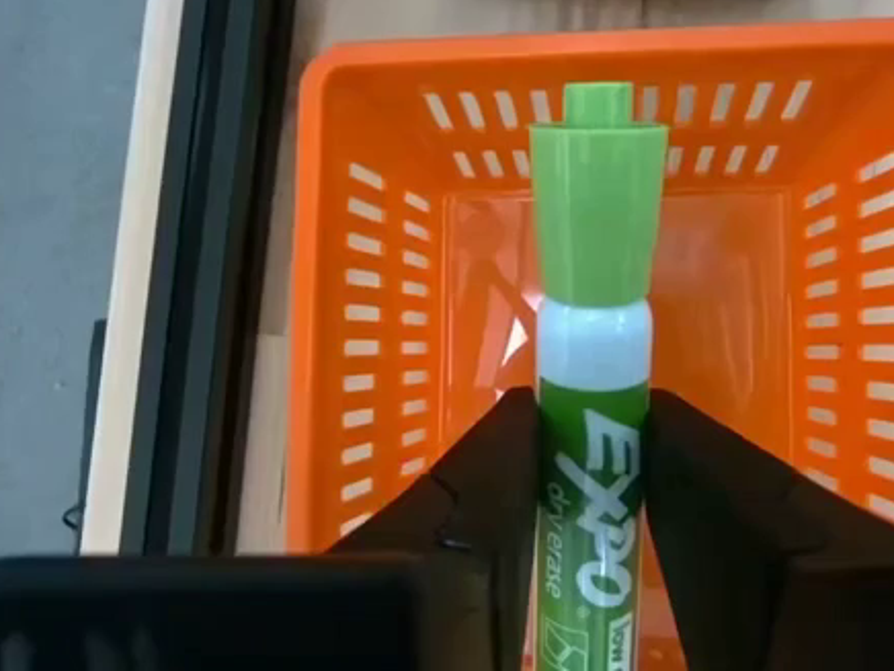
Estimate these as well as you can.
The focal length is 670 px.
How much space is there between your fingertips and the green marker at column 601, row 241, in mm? about 36 mm
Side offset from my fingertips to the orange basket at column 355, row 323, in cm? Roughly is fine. 5 cm to the left
